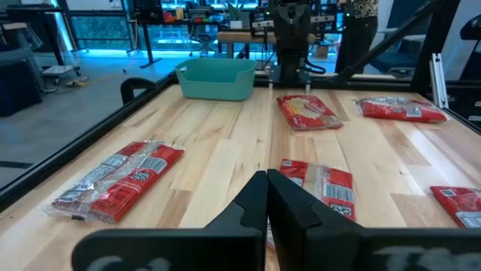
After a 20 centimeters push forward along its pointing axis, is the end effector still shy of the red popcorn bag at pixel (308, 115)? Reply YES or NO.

YES

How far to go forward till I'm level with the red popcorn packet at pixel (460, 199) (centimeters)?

15.9 centimeters

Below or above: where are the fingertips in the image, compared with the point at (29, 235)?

above

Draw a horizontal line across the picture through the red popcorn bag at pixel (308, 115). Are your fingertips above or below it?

below

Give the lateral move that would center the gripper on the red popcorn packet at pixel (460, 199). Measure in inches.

10.2 inches to the right

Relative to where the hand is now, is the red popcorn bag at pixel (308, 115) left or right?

right

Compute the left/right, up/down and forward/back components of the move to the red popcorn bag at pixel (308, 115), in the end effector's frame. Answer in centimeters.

12.5 centimeters to the right, then 7.3 centimeters down, then 39.6 centimeters forward

